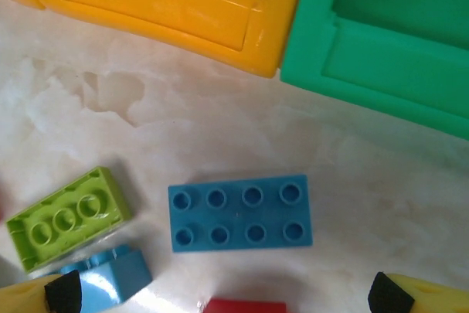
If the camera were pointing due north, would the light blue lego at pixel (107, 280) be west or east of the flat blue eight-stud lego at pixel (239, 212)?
west
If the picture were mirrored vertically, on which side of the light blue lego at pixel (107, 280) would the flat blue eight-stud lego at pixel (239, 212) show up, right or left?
right
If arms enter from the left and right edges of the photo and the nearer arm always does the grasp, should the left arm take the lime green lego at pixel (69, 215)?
yes
